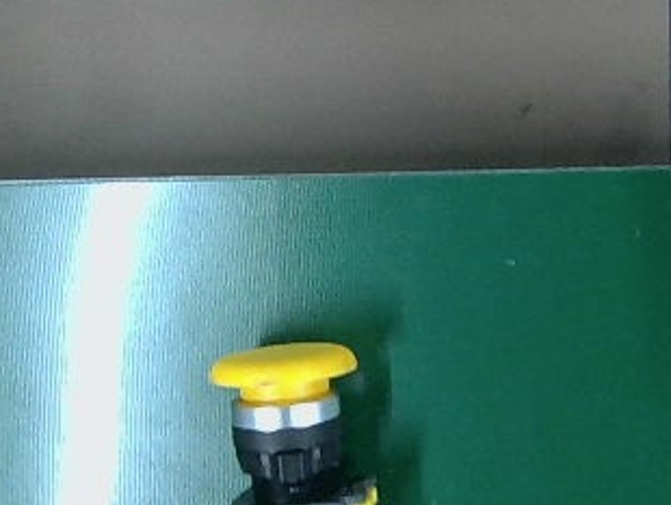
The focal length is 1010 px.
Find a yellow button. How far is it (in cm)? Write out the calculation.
Position in the image: (293, 373)
Edge pixels: (215, 383), (355, 365)
Apparent span = √((355 - 215)² + (383 - 365)²) = 141 px
Physical span ≈ 3.7 cm
Depth = focal length · physical span / apparent span = 1010 · 3.7 / 141 = 26.5 cm
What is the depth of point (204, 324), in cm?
29.1
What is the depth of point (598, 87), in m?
0.35
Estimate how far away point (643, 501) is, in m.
0.28
